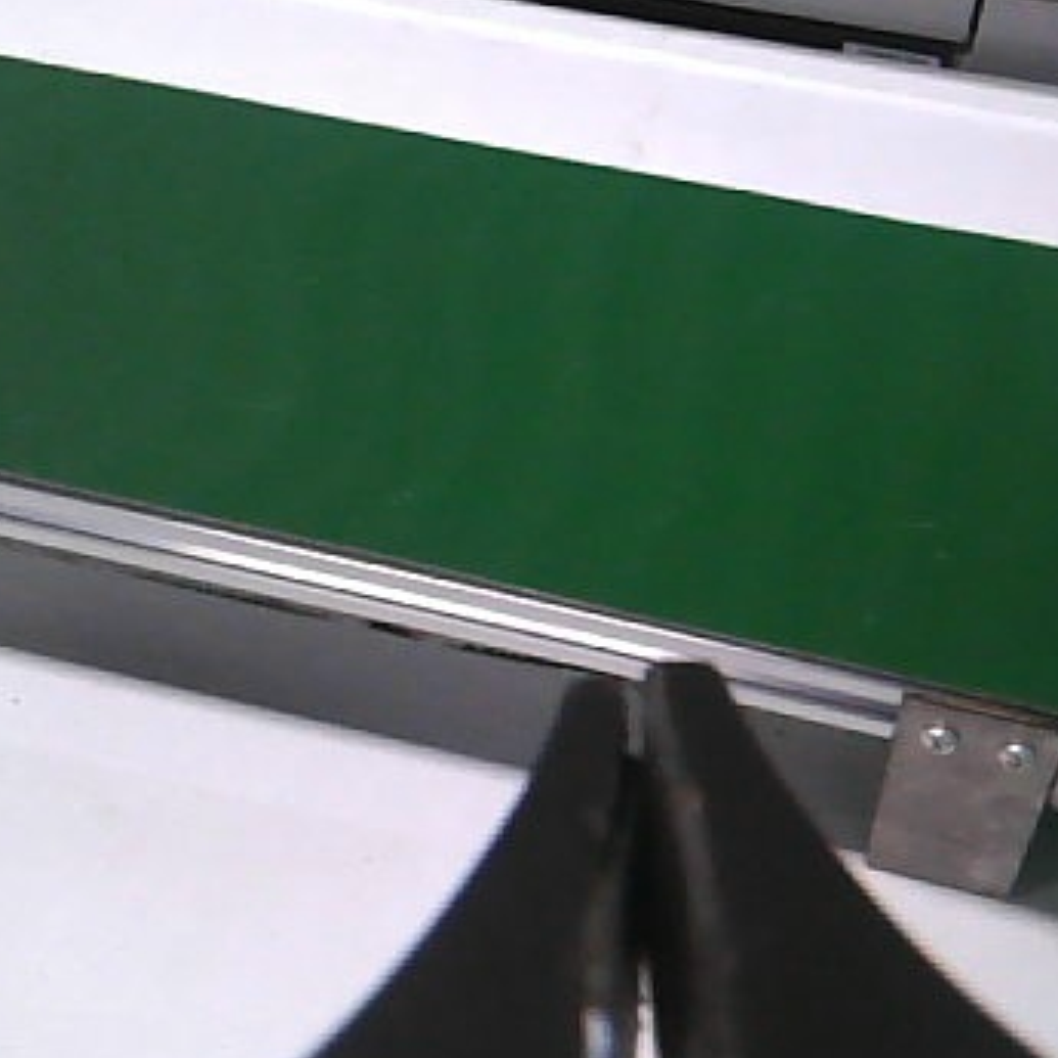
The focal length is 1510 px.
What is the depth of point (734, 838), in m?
0.086
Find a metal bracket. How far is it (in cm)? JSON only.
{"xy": [976, 765], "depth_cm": 31.4}
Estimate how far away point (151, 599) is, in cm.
36.7
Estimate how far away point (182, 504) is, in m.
0.335
